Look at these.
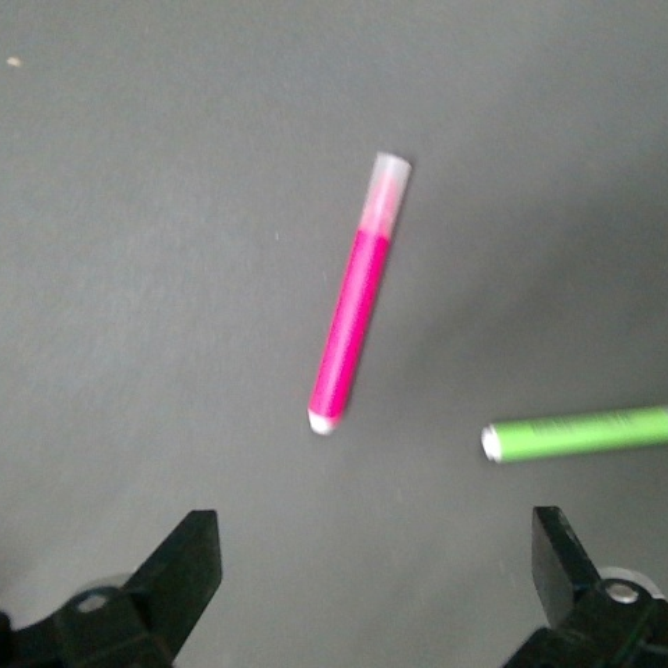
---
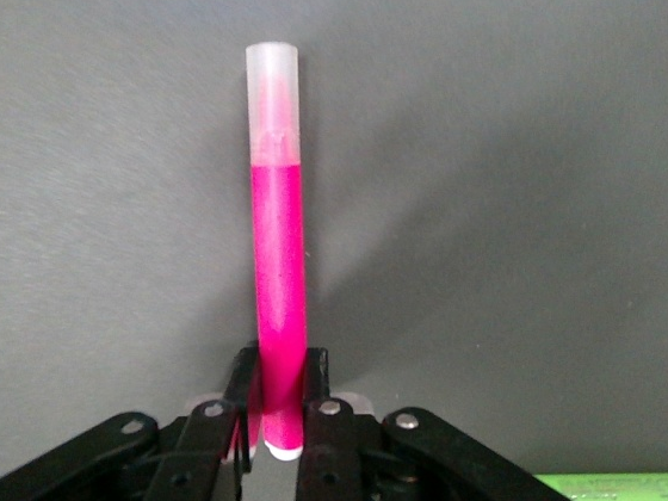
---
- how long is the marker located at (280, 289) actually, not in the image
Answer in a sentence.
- A ruler laid along the marker located at (280, 289) would read about 5.1 in.
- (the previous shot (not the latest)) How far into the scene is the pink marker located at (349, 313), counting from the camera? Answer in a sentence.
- The camera is separated from the pink marker located at (349, 313) by 10.3 in.
